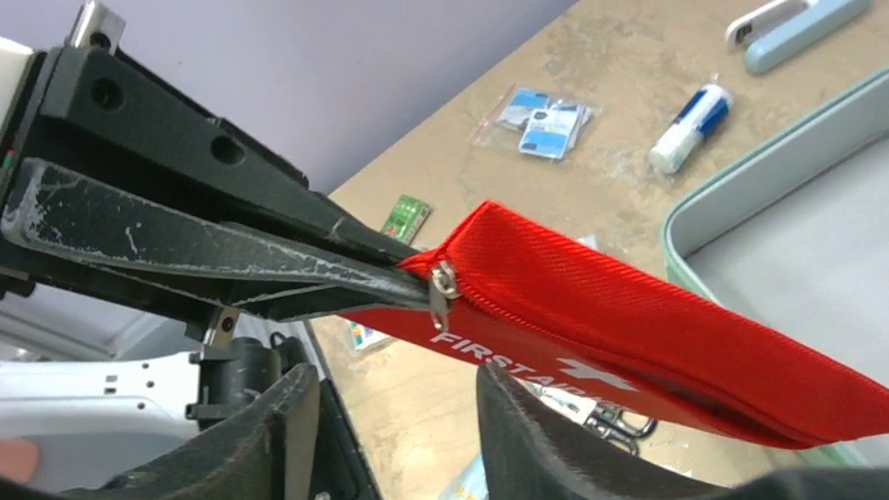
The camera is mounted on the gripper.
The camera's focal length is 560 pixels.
**Question:** L/R offset to the red first-aid pouch @ x=597, y=331 from the tips? Tell me briefly.
**Answer:** Just about 5.7 cm right.

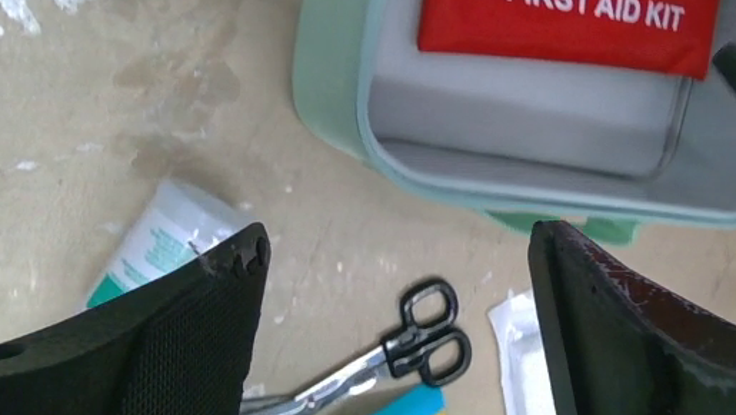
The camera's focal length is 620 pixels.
**Question:** L/R offset to the scissors @ x=402, y=354 from the tips? Tell me briefly.
**Answer:** Just about 1.4 cm left.

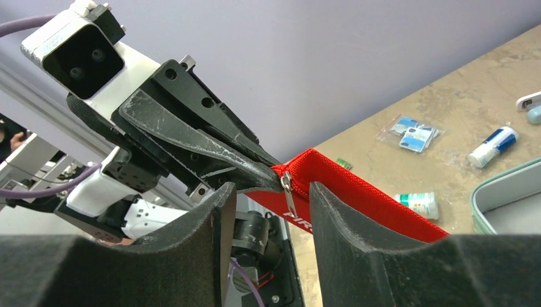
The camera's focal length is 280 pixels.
**Question:** L/R offset to the red first-aid pouch @ x=311, y=167 from the tips? Tell me briefly.
**Answer:** Just about 2.0 cm right.

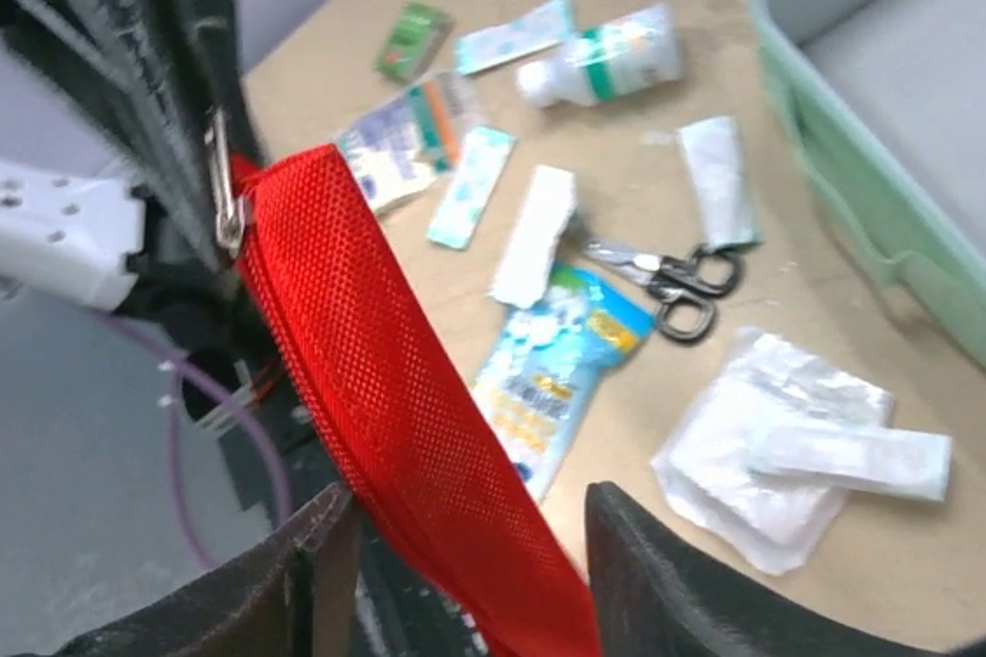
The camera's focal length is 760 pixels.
**Question:** L/R offset to the bottle @ x=623, y=56 from the tips? Tell me briefly.
**Answer:** Just about 8.8 cm right.

